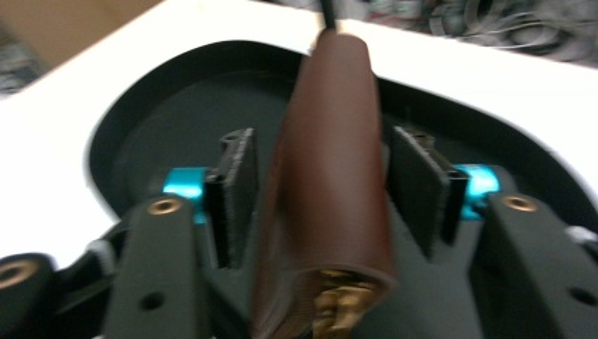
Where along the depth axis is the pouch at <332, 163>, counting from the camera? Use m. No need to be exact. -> roughly 0.08 m
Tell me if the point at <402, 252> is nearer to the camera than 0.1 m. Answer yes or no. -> no
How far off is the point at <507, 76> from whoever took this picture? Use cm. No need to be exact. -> roughly 20 cm
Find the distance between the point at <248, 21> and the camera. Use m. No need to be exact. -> roughly 0.32 m
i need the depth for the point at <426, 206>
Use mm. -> roughly 84 mm
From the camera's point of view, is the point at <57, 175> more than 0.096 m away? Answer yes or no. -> yes
